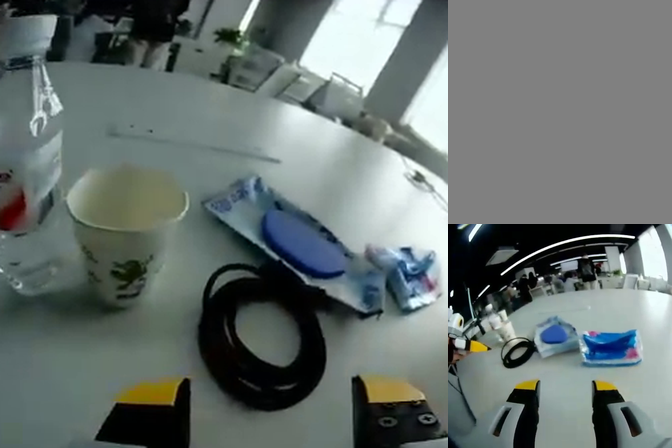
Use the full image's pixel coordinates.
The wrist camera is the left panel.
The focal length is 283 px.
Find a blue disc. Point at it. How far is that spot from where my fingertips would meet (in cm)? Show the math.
Where the fingertips would meet: pixel (258, 369), depth ≈ 12.4 cm
Blue disc: pixel (305, 237), depth ≈ 31.8 cm
Ahead = object depth - fingertip depth = 31.8 - 12.4 = 19.4 cm
Right of the fingertips ≈ 5.1 cm
Down from the fingertips ≈ -7.6 cm
Distance = √(ahead² + right² + down²) = √(19.4² + 5.1² + (-7.6)²) = 21.5 cm
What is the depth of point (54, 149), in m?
0.111
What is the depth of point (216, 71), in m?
2.600
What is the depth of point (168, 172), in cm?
32.6
